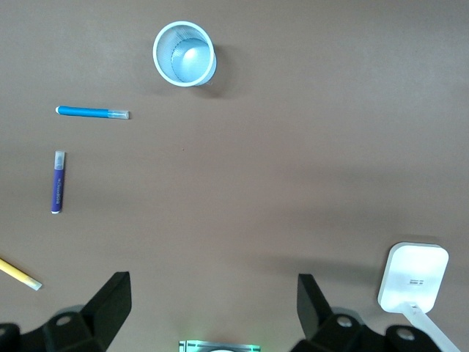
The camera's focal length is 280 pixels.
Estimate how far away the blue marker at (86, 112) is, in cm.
51.0
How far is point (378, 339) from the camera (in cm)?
10.1
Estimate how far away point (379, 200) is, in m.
0.570
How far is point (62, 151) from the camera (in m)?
0.553
